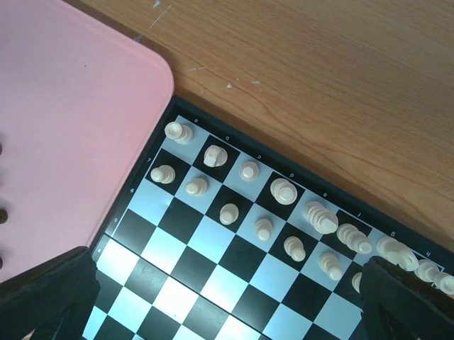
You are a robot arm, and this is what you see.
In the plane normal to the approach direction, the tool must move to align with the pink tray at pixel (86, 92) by 142 millimeters left and 23 millimeters up.
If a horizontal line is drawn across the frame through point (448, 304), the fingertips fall above it.
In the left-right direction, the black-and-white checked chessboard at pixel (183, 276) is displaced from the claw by 42 millimeters left.
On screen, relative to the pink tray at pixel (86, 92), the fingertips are lower.
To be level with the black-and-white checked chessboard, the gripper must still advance 109 millimeters.
